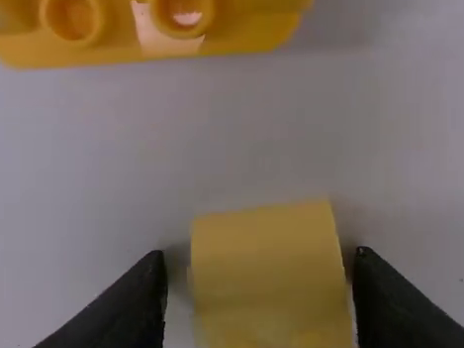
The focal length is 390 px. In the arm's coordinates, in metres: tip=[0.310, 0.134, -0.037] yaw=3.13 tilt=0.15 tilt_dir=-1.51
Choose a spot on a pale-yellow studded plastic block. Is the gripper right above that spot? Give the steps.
Pale-yellow studded plastic block: at (269, 287)
Spot straight below the gripper: (261, 271)
Offset right in the picture ~ 0.002 m
Offset up in the picture ~ 0.009 m, ignoring height (the point only appears below the landing spot because of the viewpoint)
Picture right, in the arm's axes = (cos(yaw), sin(yaw)) = (cos(3.13), sin(3.13)) = (-1.000, 0.012)
Picture up, in the arm's axes = (-sin(yaw), cos(yaw)) = (-0.012, -1.000)
Move = offset right * picture right + offset up * picture up = 0.002 * (-1.000, 0.012) + 0.009 * (-0.012, -1.000) = (-0.002, -0.009) m
New position = tip + move = (0.310, 0.134) + (-0.002, -0.009) = (0.308, 0.125) m
Distance to move = sqrt((-0.002)**2 + (-0.009)**2) = 0.009 m
Lined up (within 0.02 m)? 0.009 < 0.02, so yes
